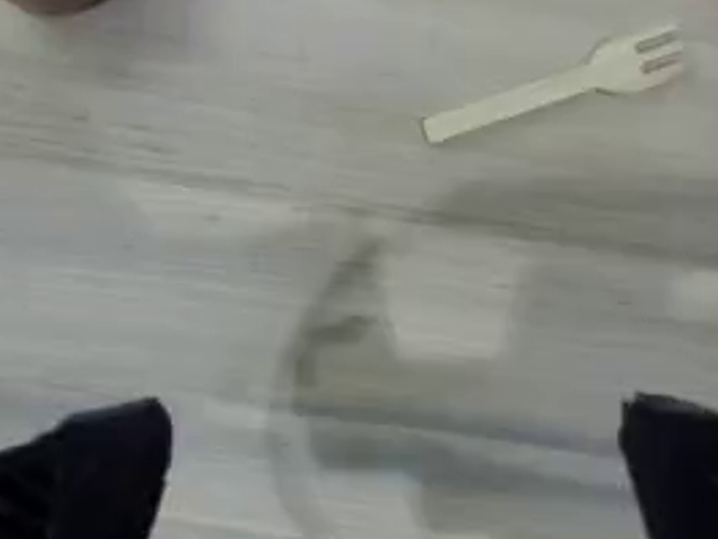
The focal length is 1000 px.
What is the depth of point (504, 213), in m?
0.423
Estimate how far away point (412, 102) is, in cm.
41.9
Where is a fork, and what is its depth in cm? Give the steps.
Location: (556, 83)
Edge pixels: (421, 128), (684, 47)
Size in pixels = √((684 − 421)² + (128 − 47)²) = 275 px
True size ≈ 11.4 cm
Depth = focal length × true size ÷ size in pixels = 1000 × 11.4 ÷ 275 = 41.5 cm
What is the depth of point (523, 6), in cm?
41.4
